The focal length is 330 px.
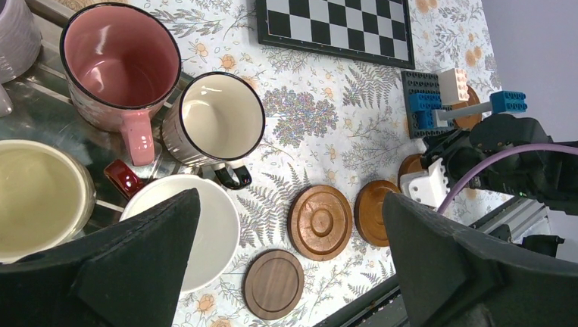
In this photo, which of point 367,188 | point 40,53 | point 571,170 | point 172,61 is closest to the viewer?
point 172,61

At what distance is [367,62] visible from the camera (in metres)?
0.55

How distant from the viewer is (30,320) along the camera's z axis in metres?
0.06

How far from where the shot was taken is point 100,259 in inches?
2.95

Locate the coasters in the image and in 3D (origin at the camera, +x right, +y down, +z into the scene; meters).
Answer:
(320, 222), at (0.047, 0.087, 0.476)

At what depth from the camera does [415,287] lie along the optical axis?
0.367ft

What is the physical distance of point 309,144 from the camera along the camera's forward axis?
48.5 centimetres

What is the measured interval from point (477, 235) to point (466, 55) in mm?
766

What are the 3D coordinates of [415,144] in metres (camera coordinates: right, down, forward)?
(0.238, -0.036, 0.605)

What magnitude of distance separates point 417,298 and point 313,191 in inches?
14.02

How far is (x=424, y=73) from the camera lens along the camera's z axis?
2.046 ft

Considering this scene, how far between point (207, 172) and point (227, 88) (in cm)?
10.8

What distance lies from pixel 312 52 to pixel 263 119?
0.652 feet

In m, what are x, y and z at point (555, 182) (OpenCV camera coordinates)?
(0.308, 0.022, 0.365)

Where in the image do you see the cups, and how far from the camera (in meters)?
(121, 66), 0.356 meters

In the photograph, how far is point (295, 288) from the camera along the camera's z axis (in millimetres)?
445

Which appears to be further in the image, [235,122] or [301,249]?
[301,249]

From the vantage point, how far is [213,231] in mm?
342

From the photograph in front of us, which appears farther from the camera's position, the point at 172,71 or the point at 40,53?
the point at 40,53
